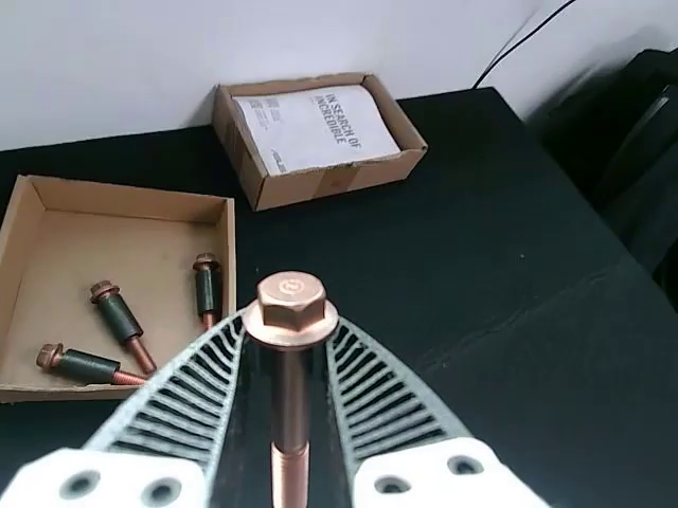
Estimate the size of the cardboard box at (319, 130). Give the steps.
Actual size ≈ 20.8 cm
Edge pixels: (227, 150), (404, 113)
Size in pixels = √((404 - 227)² + (150 - 113)²) = 181 px
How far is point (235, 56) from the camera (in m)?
0.46
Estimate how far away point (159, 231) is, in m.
0.44
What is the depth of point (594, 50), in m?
0.76
